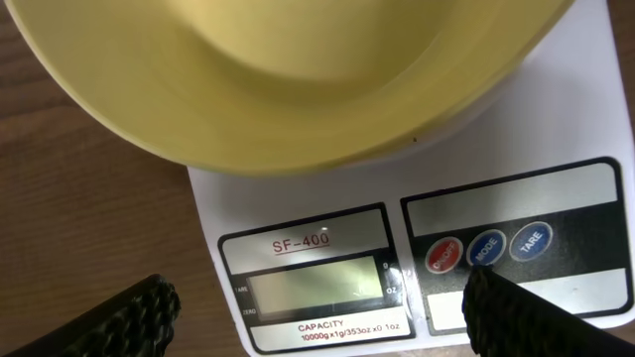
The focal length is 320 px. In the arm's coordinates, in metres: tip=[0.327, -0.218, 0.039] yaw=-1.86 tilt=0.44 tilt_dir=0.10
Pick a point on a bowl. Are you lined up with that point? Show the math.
Bowl: at (297, 89)
Where the gripper would land: (330, 264)
Error right in the picture ≈ -0.008 m
Error up in the picture ≈ 0.060 m
Picture right, in the arm's axes = (cos(yaw), sin(yaw)) = (cos(-1.86), sin(-1.86)) = (-0.285, -0.958)
Picture up, in the arm's axes = (-sin(yaw), cos(yaw)) = (0.958, -0.285)
Move = error right · picture right + error up · picture up = -0.008 · (-0.285, -0.958) + 0.060 · (0.958, -0.285) = (0.060, -0.009) m
New position = tip + move = (0.327, -0.218) + (0.060, -0.009) = (0.387, -0.227) m
Length of the move = √(0.060² + (-0.009)²) = 0.061 m
Lined up (within 0.02 m)? 0.061 ≥ 0.02, so no
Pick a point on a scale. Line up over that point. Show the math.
Scale: at (317, 198)
Where the gripper would land: (330, 264)
Error right in the picture ≈ -0.004 m
Error up in the picture ≈ 0.025 m
Picture right, in the arm's axes = (cos(yaw), sin(yaw)) = (cos(-1.86), sin(-1.86)) = (-0.285, -0.958)
Picture up, in the arm's axes = (-sin(yaw), cos(yaw)) = (0.958, -0.285)
Move = error right · picture right + error up · picture up = -0.004 · (-0.285, -0.958) + 0.025 · (0.958, -0.285) = (0.025, -0.003) m
New position = tip + move = (0.327, -0.218) + (0.025, -0.003) = (0.352, -0.221) m
Length of the move = √(0.025² + (-0.003)²) = 0.025 m
Already lined up (within 0.02 m)? 0.025 ≥ 0.02, so no
